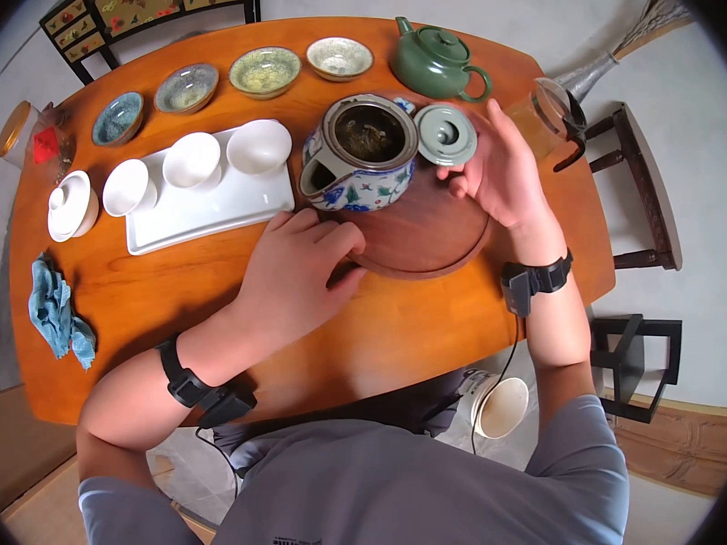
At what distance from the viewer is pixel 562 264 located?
0.263m

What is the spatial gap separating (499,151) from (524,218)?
0.242 ft

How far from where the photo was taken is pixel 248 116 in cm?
29.3

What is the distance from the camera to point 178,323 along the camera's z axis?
0.836 feet

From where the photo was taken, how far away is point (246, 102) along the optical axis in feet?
0.968

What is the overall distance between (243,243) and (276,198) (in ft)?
0.197

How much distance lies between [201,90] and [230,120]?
0.071m

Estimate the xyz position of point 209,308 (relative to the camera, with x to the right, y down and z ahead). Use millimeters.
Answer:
(-164, 38, 263)

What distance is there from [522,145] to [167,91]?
1.388ft

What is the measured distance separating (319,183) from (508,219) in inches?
8.03

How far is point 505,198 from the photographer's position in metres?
0.258

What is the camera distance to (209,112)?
0.928ft

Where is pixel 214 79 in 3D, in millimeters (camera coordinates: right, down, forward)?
(-180, -240, 245)

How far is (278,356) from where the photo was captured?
27.3 cm

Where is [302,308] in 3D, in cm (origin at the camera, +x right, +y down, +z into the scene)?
(-5.0, 2.9, 22.3)

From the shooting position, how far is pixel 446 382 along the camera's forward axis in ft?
1.729

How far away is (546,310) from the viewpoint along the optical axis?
29.0 centimetres

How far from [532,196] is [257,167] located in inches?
11.02
